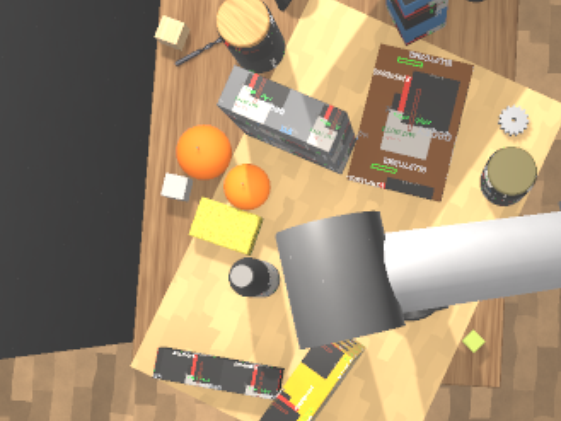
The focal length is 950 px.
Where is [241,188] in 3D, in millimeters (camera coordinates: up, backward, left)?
(33, -1428, 58)

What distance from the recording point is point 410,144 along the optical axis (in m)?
1.450

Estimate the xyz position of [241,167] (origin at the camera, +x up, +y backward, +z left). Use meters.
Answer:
(0.064, -1.441, 0.058)

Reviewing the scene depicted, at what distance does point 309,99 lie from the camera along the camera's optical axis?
1.267 m

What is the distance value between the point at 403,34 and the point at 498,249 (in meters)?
0.767

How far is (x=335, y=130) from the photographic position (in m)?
1.258

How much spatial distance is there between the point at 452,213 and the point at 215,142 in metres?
0.377

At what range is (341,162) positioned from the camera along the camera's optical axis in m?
1.418

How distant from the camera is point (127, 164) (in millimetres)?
2211

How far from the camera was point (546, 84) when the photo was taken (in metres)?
2.315

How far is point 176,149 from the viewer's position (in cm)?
145.9

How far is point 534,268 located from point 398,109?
0.740 m

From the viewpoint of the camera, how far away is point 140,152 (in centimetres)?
231.0

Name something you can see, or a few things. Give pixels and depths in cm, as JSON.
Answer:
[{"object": "box", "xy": [299, 404], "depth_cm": 114.3}, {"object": "sponge", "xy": [225, 225], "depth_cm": 145.6}]
